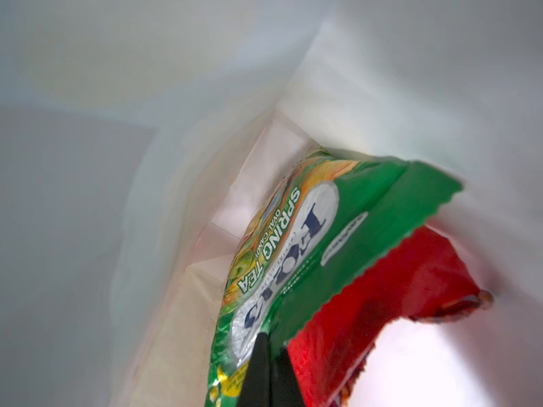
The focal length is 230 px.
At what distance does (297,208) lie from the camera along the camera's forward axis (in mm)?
115

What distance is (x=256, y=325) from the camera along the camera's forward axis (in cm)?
10.2

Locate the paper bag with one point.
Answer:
(76,176)

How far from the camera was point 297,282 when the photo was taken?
0.308 feet

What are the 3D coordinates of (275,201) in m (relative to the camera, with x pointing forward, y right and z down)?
(0.129, 0.002, -0.001)

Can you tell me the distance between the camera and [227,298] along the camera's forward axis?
0.146m

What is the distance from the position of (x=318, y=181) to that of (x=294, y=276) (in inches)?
1.63

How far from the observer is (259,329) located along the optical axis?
97 mm

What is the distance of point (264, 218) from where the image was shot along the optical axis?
14.3 centimetres

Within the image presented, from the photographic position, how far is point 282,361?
7.4 centimetres

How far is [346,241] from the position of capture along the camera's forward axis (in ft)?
0.283

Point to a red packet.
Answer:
(394, 299)

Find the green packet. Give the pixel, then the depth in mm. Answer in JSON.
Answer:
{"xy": [305, 247], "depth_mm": 100}

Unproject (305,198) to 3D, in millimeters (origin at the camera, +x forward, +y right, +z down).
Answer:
(112, 17, -2)
